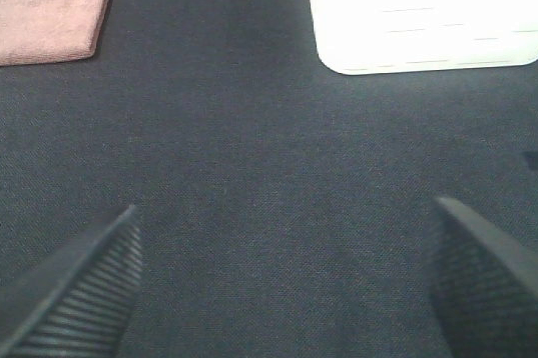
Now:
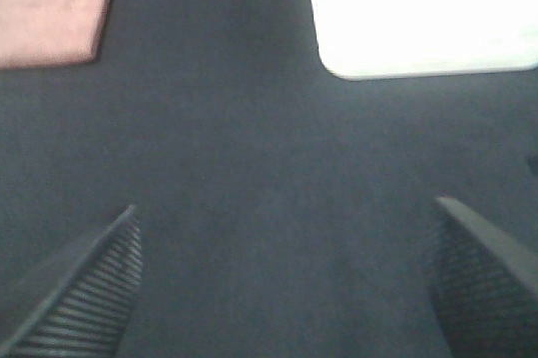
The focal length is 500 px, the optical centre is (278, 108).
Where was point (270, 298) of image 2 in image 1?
[268, 290]
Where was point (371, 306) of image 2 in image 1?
[369, 298]
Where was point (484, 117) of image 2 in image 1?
[481, 112]
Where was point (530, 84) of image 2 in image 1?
[527, 80]
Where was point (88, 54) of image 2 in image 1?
[87, 51]
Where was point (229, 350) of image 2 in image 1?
[227, 342]
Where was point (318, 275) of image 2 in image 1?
[316, 268]
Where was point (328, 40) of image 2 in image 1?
[326, 36]
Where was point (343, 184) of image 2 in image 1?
[341, 178]
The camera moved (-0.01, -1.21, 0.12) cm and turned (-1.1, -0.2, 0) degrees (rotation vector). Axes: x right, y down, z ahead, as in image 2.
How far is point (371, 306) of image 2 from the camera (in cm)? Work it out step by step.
Same point in image 1: (369, 298)
Lens distortion: small
Corrected for the turn = (369, 298) rotated by (1.1, 0.2, 0) degrees = (370, 287)
Disparity in y = 287 - 306 = -19 px
Pixels from centre = 287 - 108 = 179 px
Depth = (focal length × move down - pixels from centre × move ahead) / disparity = (500 × (-1.21) - 179 × 0.12) / (-19) = (-605 - 21.48) / (-19) = -626.48 / (-19) = 33.0 cm
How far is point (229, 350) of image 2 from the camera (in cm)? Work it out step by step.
Same point in image 1: (227, 342)
Lens distortion: small
Corrected for the turn = (227, 342) rotated by (1.1, 0.2, 0) degrees = (229, 330)
Disparity in y = 330 - 350 = -20 px
Pixels from centre = 330 - 108 = 222 px
Depth = (focal length × move down - pixels from centre × move ahead) / disparity = (500 × (-1.21) - 222 × 0.12) / (-20) = (-605 - 26.64) / (-20) = -631.64 / (-20) = 31.6 cm
